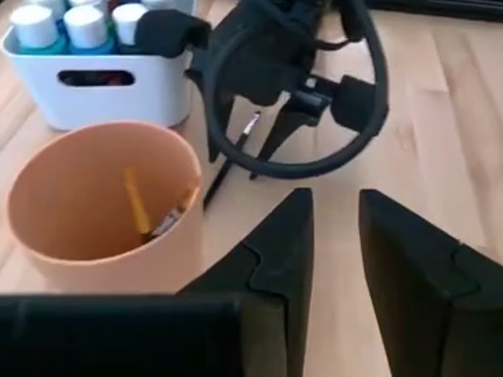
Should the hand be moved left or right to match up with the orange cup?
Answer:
left
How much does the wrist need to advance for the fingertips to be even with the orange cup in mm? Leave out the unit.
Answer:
80
